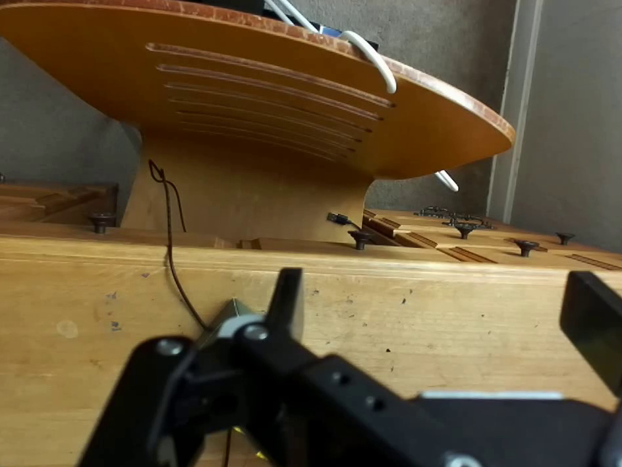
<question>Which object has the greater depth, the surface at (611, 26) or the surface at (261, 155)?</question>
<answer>The surface at (611, 26)</answer>
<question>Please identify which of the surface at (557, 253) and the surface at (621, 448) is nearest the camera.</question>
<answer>The surface at (621, 448)</answer>
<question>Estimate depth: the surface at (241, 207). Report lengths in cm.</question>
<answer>Approximately 73.6 cm</answer>
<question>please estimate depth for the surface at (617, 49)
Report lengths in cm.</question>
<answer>Approximately 94.3 cm</answer>
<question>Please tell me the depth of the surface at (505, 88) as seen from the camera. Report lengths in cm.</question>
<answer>Approximately 134.2 cm</answer>
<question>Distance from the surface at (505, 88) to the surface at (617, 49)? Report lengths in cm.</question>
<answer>Approximately 40.7 cm</answer>
